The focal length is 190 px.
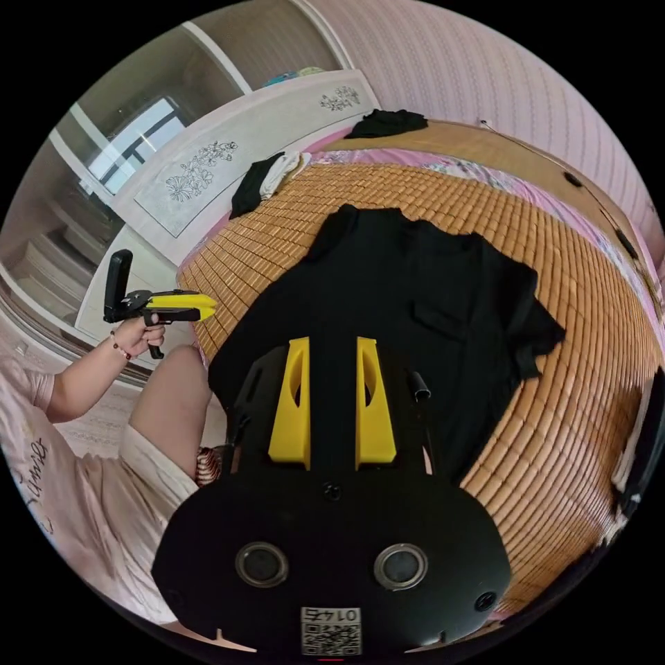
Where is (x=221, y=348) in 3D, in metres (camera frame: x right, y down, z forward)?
(-0.273, 0.019, 0.428)

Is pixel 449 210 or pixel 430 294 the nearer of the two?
pixel 430 294

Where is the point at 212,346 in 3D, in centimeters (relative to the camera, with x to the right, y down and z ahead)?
(-31.6, 1.5, 45.1)

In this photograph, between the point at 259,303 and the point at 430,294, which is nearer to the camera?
the point at 430,294

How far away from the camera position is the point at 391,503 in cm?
4.0

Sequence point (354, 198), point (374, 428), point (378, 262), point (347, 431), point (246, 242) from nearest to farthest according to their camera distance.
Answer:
point (374, 428)
point (347, 431)
point (378, 262)
point (354, 198)
point (246, 242)

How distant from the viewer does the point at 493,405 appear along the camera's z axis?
8.30 inches

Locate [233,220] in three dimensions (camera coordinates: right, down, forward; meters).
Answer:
(-0.474, -0.566, 0.752)

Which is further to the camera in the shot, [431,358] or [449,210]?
[449,210]

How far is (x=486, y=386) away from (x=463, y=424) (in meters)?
0.064

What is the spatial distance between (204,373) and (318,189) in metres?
0.721

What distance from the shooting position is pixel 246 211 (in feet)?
2.369

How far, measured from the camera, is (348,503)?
41mm

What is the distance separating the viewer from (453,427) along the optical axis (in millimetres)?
223

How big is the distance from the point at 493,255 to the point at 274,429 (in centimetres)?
44.8

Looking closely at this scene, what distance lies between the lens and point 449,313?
0.286 metres

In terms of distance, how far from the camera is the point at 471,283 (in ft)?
0.952

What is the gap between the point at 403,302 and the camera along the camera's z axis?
32.1cm

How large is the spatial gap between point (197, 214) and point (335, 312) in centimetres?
103.2

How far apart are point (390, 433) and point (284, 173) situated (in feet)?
3.435

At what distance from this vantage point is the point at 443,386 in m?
0.250

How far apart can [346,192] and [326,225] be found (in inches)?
7.97

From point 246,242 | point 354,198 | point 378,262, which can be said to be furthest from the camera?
point 246,242
